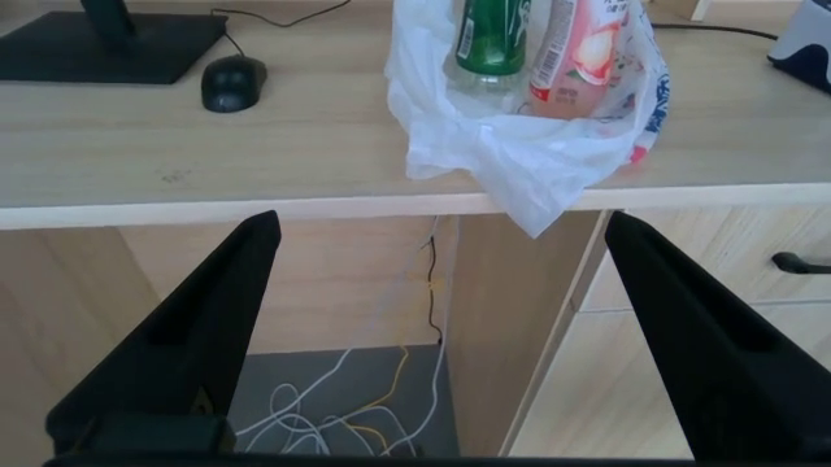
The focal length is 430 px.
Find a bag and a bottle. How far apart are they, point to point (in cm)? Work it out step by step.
Bag: at (535, 157), depth ≈ 25.7 cm
Bottle: at (575, 57), depth ≈ 33.1 cm
Difference in the image plane ≈ 10.7 cm
Depth difference = 33.1 - 25.7 = 7.4 cm
Distance = √(difference in the image plane² + depth difference²) = √(10.7² + 7.4²) = 13.0 cm
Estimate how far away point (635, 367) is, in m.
0.494
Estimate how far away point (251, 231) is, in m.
0.115
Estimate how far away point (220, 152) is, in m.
0.328
